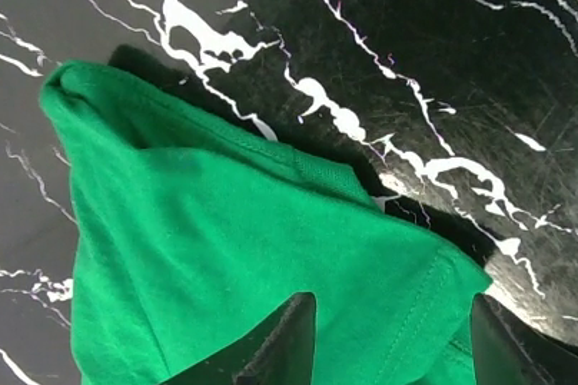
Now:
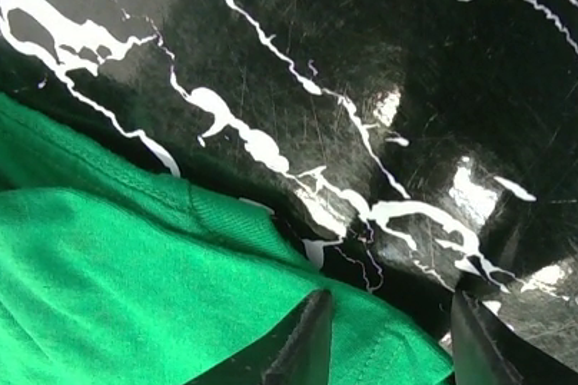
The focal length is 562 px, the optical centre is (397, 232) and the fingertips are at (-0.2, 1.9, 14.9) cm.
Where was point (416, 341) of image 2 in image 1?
[462, 264]
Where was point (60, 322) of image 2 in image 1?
[167, 273]
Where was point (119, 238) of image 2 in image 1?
[233, 190]
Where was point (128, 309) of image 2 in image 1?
[225, 259]
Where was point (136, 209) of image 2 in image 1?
[252, 164]
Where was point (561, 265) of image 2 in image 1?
[564, 202]
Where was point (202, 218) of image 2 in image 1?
[302, 171]
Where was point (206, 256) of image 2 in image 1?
[302, 201]
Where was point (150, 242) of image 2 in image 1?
[259, 190]
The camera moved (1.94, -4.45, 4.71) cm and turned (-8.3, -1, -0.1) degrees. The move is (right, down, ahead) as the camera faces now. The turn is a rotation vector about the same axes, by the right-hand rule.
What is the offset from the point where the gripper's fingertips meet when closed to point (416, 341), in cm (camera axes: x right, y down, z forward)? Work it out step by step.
In image 1: (462, 264)
Lens distortion: small
With the camera's turn undone = (462, 264) rotated by (8.3, 1, 0.1) degrees = (472, 183)
Disparity in y = 183 - 341 = -158 px
Pixels from centre = 183 - 232 = -49 px
Depth = (focal length · move down - pixels from centre · move ahead) / disparity = (562 · (-4.45) - (-49) · 4.71) / (-158) = (-2500.9 - (-230.79)) / (-158) = -2270.11 / (-158) = 14.4 cm
Right of the camera = (x - centre x) · depth / focal length = (416 - 397) · 14.4 / 562 = 0.5 cm
Down from the camera = (y - centre y) · depth / focal length = (341 - 232) · 14.4 / 562 = 2.8 cm
Offset = (right, down, depth) - fingertips = (0.5, 2.8, 14.4) - (-0.2, 1.9, 14.9) = (0.7, 0.9, -0.5) cm
Between the fingers? yes
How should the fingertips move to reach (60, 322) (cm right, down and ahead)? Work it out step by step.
In image 1: (167, 273)
Lens distortion: small
With the camera's turn undone = (167, 273) rotated by (8.3, 1, 0.1) degrees = (178, 191)
Disparity in y = 191 - 322 = -131 px
Pixels from centre = 191 - 232 = -41 px
Depth = (focal length · move down - pixels from centre · move ahead) / disparity = (562 · (-4.45) - (-41) · 4.71) / (-131) = (-2500.9 - (-193.11)) / (-131) = -2307.79 / (-131) = 17.6 cm
Right of the camera ≈ -10.7 cm
Down from the camera ≈ 2.9 cm
Offset = (right, down, depth) - fingertips = (-10.7, 2.9, 17.6) - (-0.2, 1.9, 14.9) = (-10.5, 1.0, 2.7) cm
Between the fingers? no
